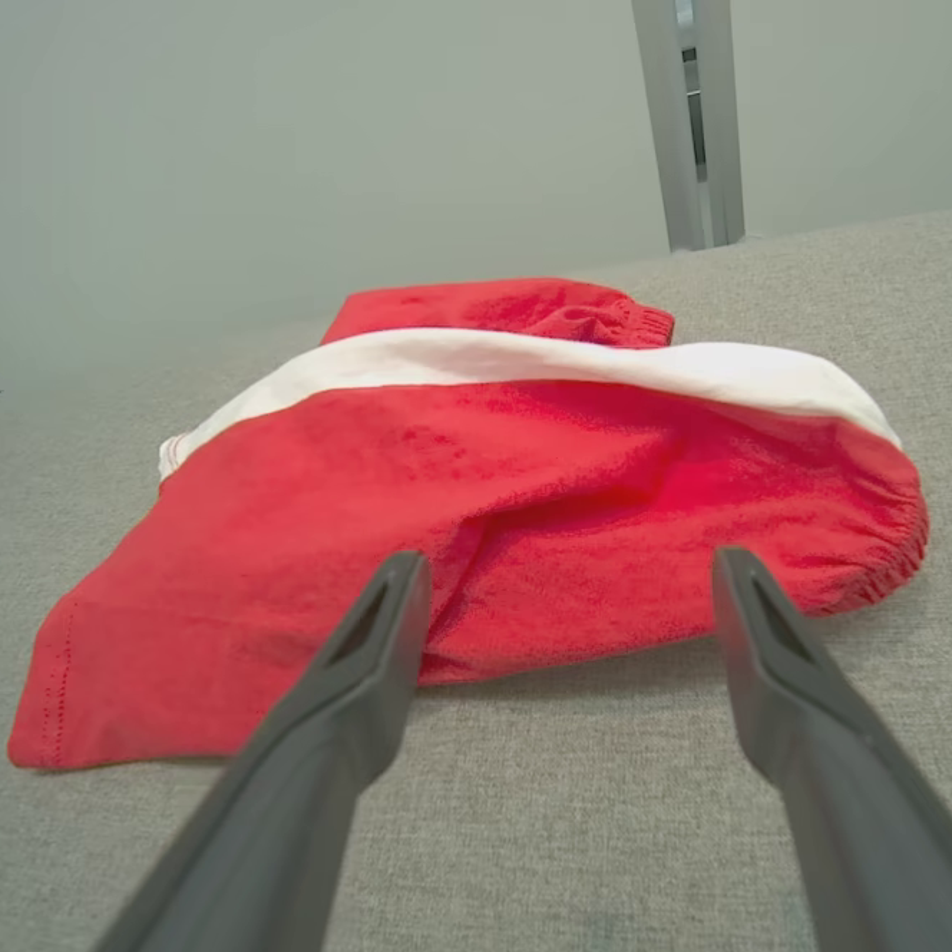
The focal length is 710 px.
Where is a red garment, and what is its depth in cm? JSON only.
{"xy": [565, 310], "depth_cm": 27.2}
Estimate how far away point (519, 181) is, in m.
0.704
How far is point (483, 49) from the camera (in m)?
0.628
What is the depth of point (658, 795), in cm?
18.1
